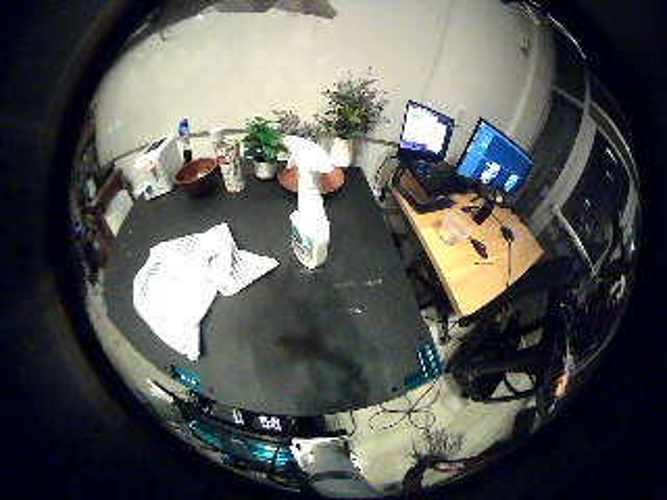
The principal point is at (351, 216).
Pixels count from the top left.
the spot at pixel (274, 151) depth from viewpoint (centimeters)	47
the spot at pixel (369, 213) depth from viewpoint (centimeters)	56
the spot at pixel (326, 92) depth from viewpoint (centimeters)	58
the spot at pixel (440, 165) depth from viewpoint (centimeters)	72
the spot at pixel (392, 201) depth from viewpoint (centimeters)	112
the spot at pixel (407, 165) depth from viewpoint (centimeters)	62
